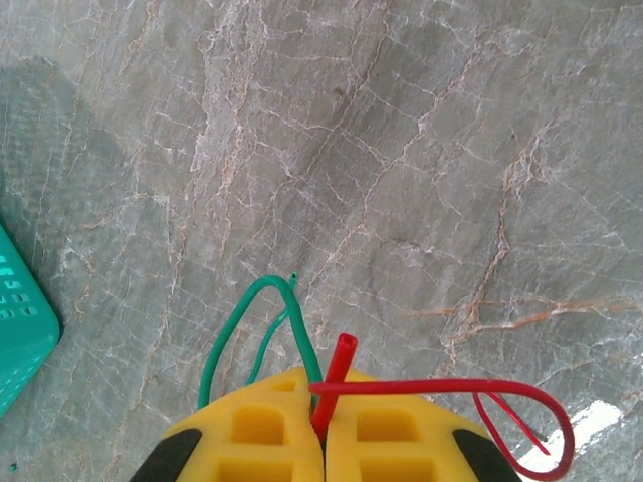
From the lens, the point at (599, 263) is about 13.6 cm away.
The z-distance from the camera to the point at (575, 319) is 14.0 cm.
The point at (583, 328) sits 13.9 cm from the camera.
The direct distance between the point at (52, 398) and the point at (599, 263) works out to 32.7 cm.
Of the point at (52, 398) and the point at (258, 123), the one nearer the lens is the point at (258, 123).
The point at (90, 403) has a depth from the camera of 25.1 cm.
